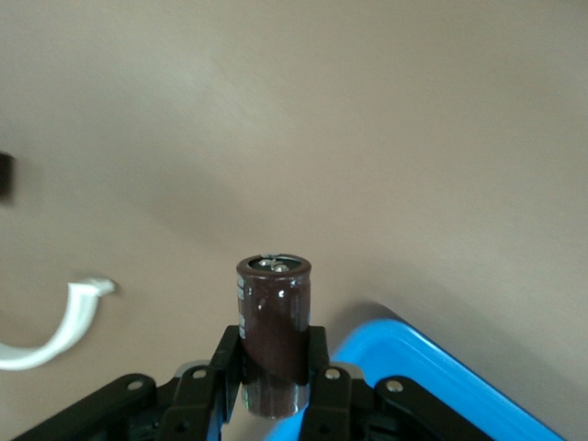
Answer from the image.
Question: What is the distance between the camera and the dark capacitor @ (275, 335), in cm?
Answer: 13.3

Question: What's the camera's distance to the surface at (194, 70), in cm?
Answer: 32.3

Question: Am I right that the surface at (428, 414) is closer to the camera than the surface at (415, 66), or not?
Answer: yes

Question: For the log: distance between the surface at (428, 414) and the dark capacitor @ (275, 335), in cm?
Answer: 5.8

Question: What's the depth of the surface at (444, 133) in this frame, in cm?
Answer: 30.8

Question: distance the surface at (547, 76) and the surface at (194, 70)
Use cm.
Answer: 30.5

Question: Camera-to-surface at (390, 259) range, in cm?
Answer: 32.1

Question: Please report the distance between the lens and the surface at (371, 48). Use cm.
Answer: 30.8

